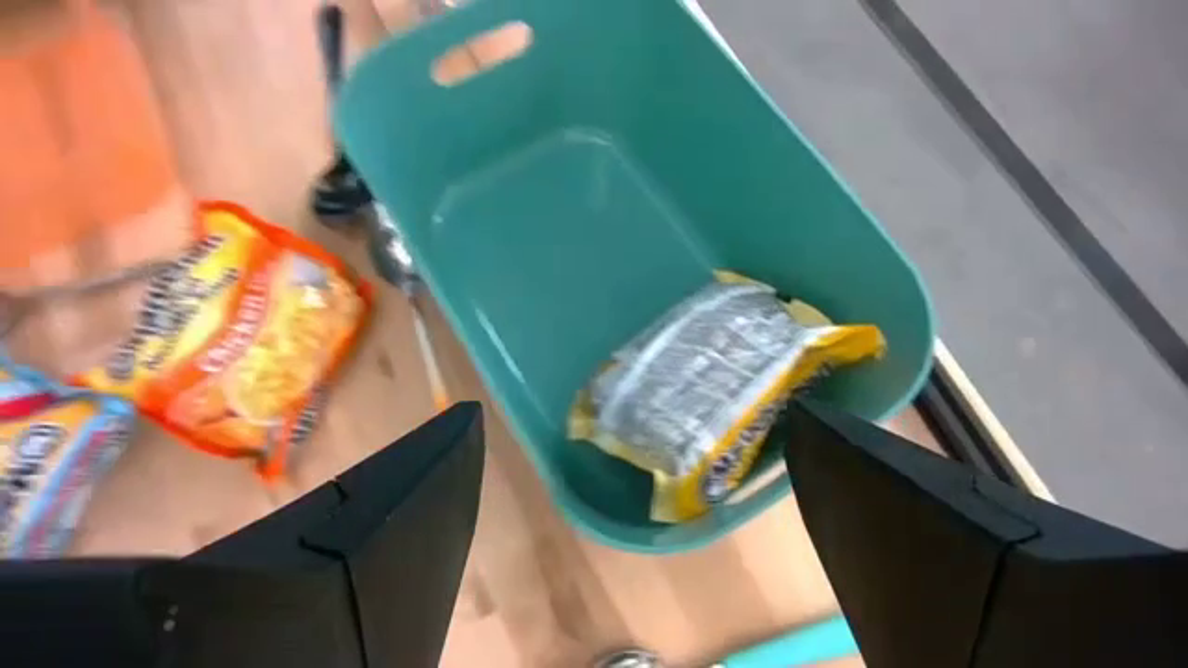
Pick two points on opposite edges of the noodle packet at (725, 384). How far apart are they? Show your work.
True span ~ 8.2 cm
Edges: (661, 317), (769, 430)
Span in the image = sqrt((769 - 661)**2 + (430 - 317)**2) = 156 px
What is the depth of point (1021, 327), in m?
1.338
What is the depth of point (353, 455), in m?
0.346
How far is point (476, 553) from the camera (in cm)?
33.1
